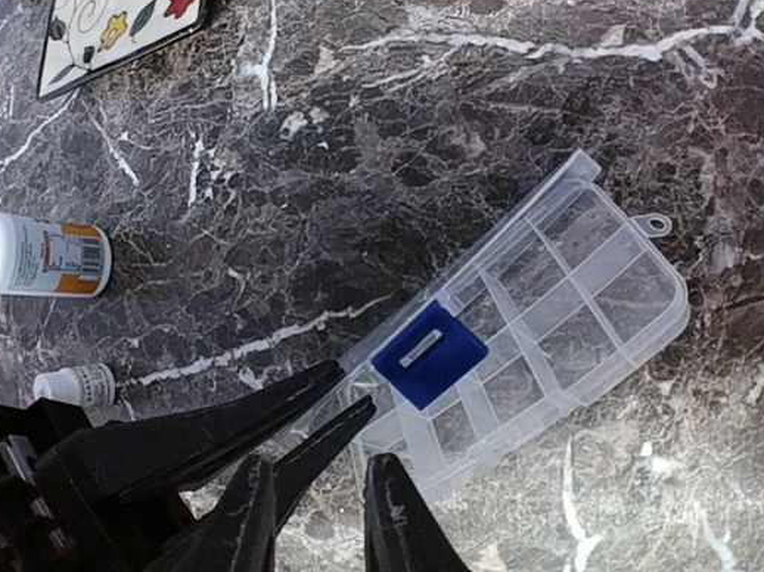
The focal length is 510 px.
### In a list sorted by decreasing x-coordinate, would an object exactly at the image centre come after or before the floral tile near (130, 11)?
before

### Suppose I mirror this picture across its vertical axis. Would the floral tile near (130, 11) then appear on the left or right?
right

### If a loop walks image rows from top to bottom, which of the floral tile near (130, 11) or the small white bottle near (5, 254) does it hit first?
the floral tile

